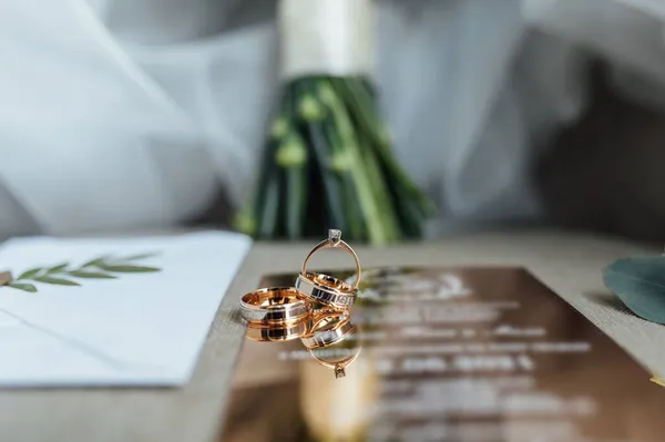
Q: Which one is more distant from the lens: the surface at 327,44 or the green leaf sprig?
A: the surface at 327,44
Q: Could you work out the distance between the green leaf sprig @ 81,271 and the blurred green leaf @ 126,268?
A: 1.5 centimeters
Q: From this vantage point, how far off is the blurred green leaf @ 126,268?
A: 31.4 centimeters
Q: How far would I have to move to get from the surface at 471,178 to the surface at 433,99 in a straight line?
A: 4.0 centimeters
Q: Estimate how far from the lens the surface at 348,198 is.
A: 36.9 centimeters
